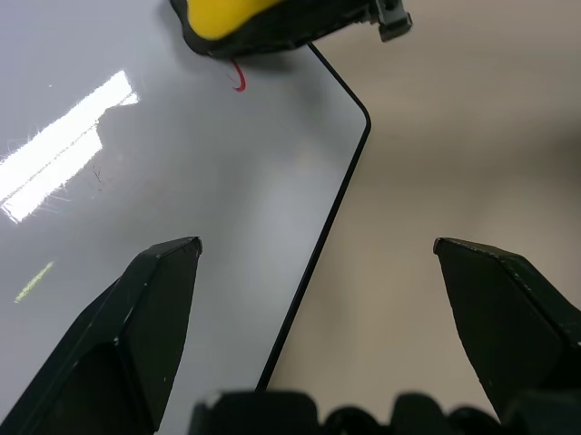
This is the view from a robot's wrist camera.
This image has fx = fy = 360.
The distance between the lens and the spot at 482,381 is 8 centimeters.
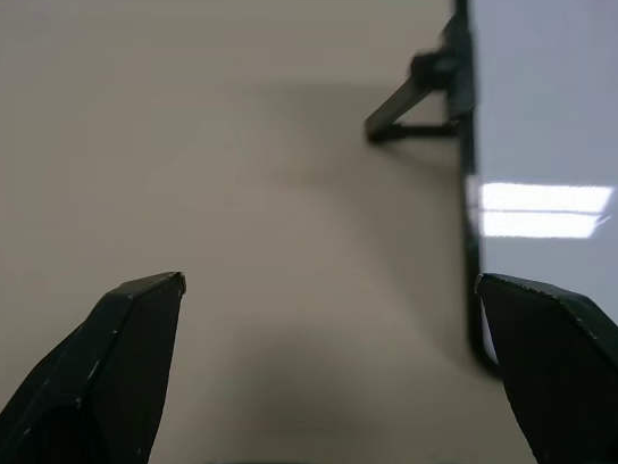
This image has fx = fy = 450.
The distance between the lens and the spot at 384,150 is 24 centimeters.
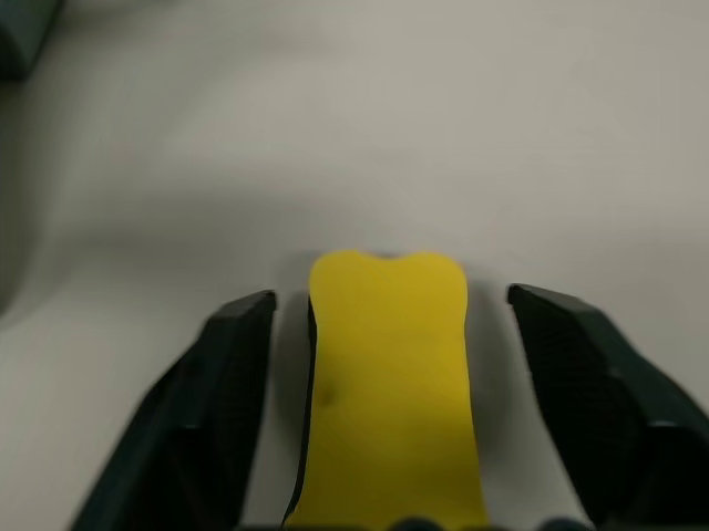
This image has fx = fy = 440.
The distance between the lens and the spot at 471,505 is 7 centimeters.
